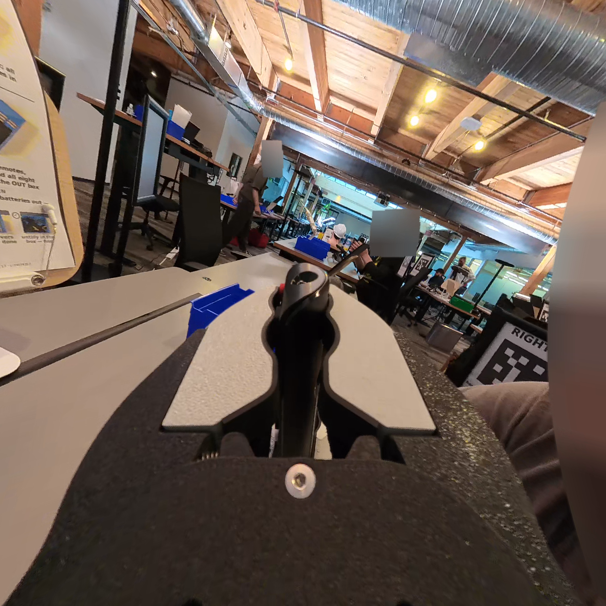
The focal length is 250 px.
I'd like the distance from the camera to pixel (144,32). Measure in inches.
approx. 195.2 inches

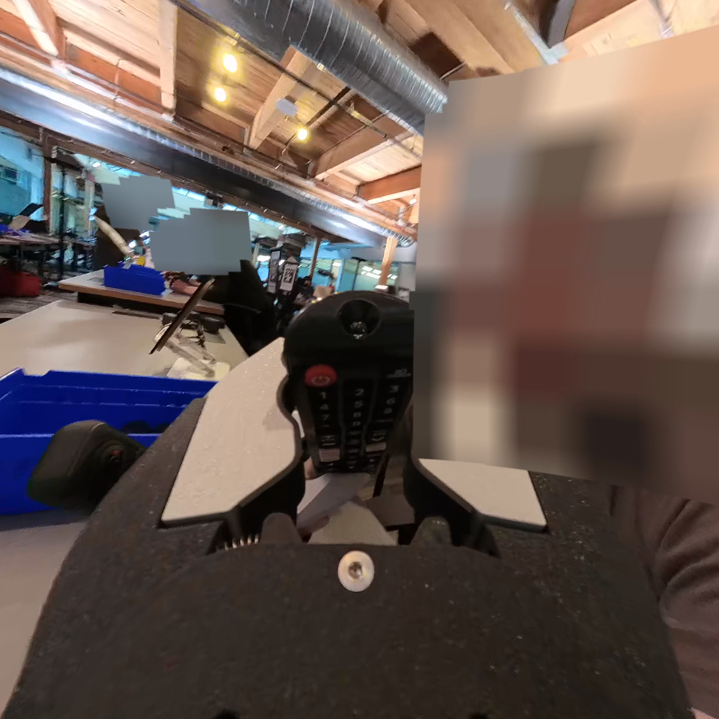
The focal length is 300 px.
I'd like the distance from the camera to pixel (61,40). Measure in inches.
approx. 151.8 inches

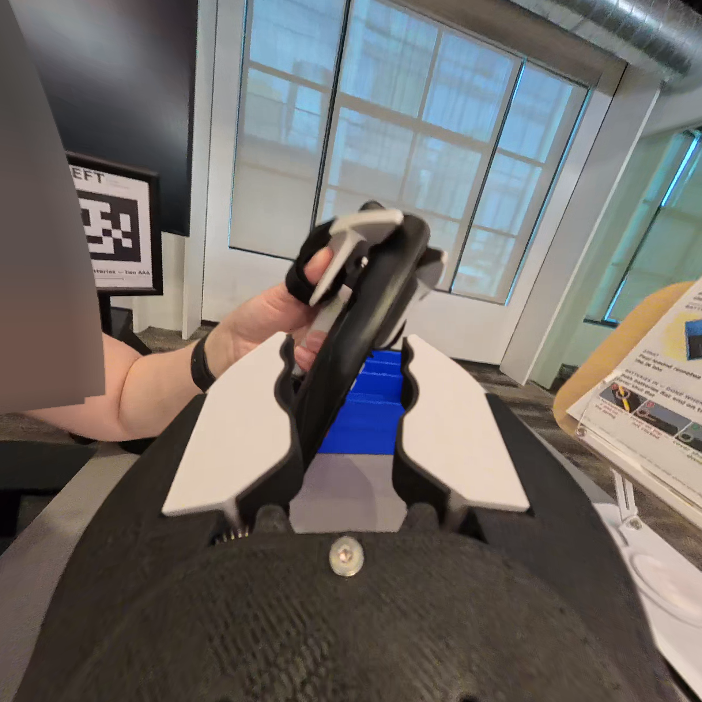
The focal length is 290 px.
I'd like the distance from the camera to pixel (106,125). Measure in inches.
approx. 42.1 inches

